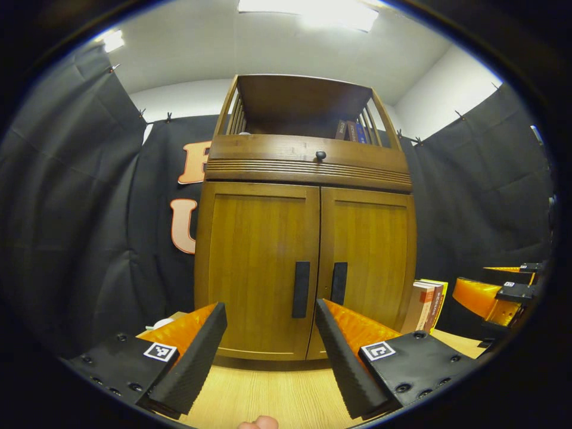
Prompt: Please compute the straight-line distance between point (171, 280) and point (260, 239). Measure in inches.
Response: I get 32.4 in.

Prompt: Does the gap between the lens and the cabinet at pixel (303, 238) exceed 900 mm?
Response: No

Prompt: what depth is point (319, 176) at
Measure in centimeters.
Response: The depth is 42.5 cm.

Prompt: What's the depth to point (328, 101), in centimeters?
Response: Point (328, 101) sits about 70.2 cm away.

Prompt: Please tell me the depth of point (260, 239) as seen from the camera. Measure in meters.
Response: Estimated at 0.403 m.

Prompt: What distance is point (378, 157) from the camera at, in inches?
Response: I'd say 17.1 in.

